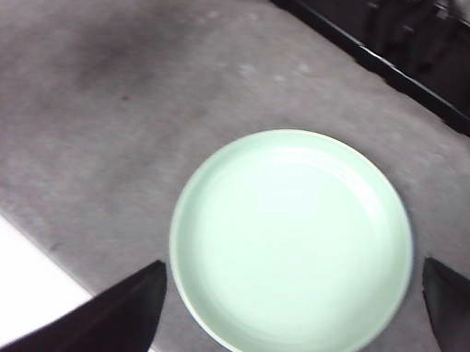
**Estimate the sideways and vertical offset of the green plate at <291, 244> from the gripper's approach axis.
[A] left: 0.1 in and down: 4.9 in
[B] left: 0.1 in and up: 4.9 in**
A

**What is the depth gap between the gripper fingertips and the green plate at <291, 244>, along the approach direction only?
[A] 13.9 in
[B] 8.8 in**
B

